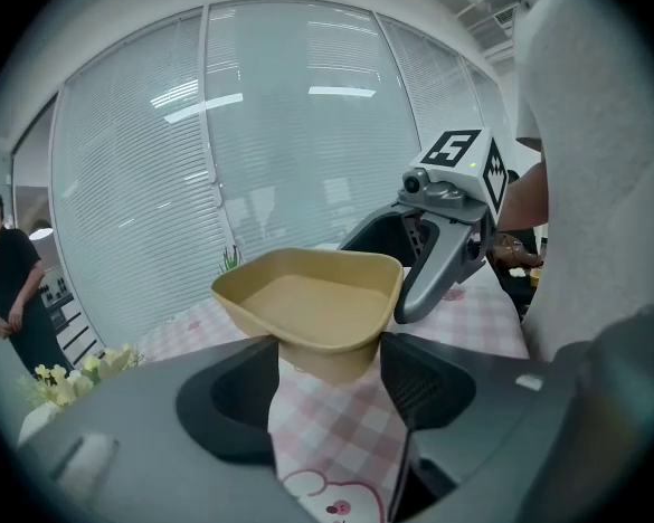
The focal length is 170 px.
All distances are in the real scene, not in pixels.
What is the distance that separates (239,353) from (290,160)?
0.745 metres

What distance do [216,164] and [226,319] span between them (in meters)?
0.599

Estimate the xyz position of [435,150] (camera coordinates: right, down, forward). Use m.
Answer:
(0.112, -0.115, 0.136)

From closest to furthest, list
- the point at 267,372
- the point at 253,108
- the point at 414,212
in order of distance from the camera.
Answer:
the point at 267,372
the point at 414,212
the point at 253,108

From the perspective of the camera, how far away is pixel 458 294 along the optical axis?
24.1 cm

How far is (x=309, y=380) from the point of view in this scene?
180 millimetres

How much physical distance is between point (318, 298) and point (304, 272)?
44mm

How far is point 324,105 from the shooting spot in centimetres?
59.9

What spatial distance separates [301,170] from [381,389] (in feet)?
2.463

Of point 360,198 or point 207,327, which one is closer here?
point 207,327

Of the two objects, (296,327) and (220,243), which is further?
(220,243)

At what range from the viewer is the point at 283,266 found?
0.206 meters

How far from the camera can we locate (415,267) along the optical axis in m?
0.111

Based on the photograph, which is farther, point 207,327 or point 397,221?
point 207,327

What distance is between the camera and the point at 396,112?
0.701 meters

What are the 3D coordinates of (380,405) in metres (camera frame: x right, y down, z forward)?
(0.051, 0.141, 0.133)

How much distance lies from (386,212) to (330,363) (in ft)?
0.546

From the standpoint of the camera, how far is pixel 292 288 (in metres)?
0.186

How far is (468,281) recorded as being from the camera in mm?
261

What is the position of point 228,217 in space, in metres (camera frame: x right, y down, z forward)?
(-0.401, -0.176, 0.621)

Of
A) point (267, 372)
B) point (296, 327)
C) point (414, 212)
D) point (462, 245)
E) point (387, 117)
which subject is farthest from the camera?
point (387, 117)

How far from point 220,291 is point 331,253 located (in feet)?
0.353

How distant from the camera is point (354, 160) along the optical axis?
71.7 centimetres
